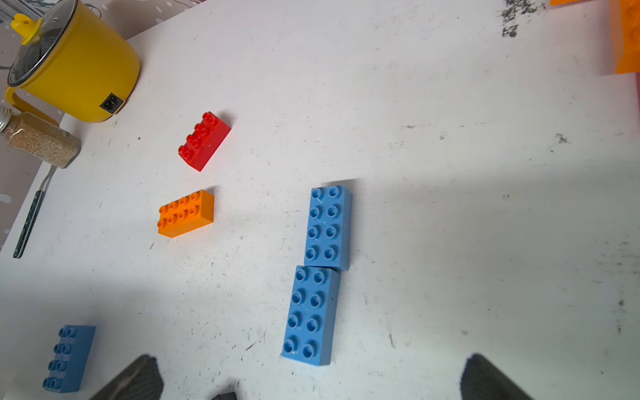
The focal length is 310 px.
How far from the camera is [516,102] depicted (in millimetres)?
238

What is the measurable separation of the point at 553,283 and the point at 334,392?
0.518 ft

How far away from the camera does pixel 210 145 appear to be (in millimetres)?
367

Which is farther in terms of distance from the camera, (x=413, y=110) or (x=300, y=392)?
(x=413, y=110)

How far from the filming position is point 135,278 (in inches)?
14.18

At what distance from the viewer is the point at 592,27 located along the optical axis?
23.4cm

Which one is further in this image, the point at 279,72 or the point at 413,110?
the point at 279,72

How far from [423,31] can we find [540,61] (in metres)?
0.10

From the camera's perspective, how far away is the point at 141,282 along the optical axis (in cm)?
35.1

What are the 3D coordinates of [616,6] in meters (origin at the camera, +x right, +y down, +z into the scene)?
(0.191, -0.116, 0.202)

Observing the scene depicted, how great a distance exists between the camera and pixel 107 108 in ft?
1.69

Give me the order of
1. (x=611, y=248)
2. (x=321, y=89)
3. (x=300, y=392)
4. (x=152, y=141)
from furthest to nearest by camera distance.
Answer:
(x=152, y=141) → (x=321, y=89) → (x=300, y=392) → (x=611, y=248)

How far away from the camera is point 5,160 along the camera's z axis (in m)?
0.61

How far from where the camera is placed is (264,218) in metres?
0.30

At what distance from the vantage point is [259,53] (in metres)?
0.41

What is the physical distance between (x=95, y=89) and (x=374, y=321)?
21.44 inches

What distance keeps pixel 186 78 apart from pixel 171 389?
1.295 ft

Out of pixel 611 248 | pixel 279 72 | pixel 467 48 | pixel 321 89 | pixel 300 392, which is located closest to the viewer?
pixel 611 248

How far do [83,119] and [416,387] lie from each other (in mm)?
636

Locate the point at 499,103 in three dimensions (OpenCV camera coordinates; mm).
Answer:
(140, -71, 244)

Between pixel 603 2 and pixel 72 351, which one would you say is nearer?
pixel 603 2

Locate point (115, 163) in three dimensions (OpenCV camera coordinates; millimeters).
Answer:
(-322, -54, 472)

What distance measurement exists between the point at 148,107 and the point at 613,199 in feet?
1.86
